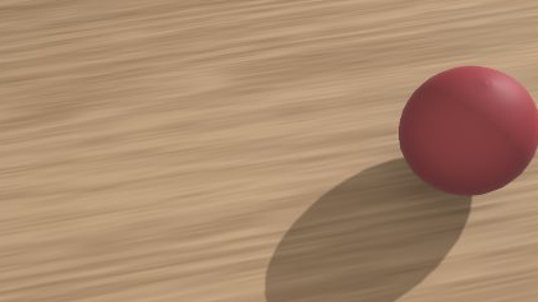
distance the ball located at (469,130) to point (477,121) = 0.3 cm
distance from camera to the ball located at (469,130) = 14.3 cm
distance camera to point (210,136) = 18.6 cm
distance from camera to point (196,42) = 22.2 cm
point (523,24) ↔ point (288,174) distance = 13.4 cm
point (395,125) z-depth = 19.1 cm
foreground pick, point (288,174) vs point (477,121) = Point (477,121)
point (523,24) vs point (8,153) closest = Point (8,153)
